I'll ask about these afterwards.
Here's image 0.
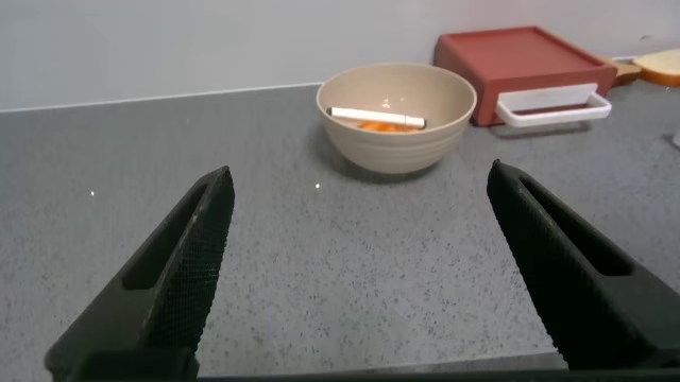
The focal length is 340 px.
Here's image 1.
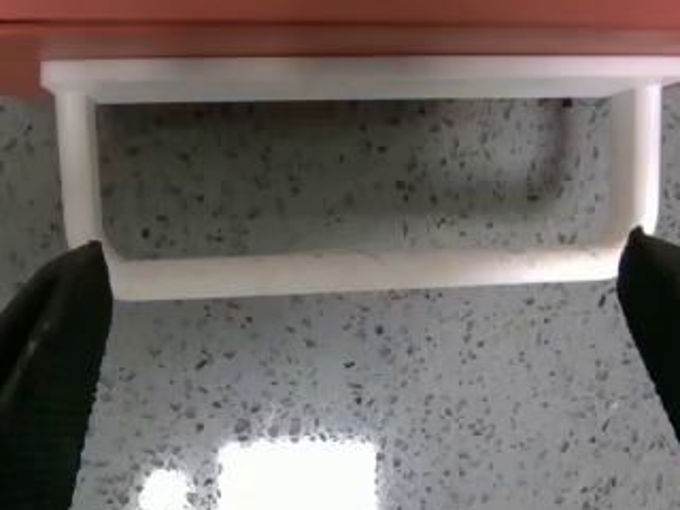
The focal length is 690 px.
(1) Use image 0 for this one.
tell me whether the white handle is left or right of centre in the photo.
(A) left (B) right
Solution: B
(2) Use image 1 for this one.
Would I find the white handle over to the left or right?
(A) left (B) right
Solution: A
